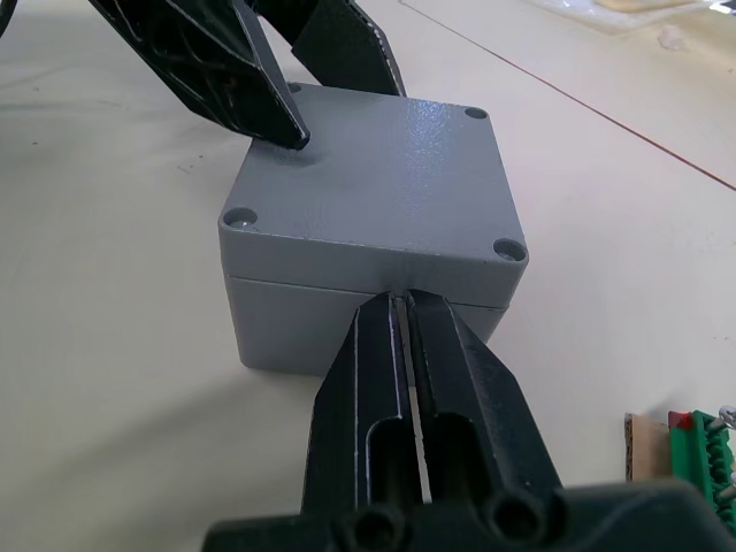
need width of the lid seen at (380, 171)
6.7 cm.
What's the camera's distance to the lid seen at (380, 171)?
11.3 cm.
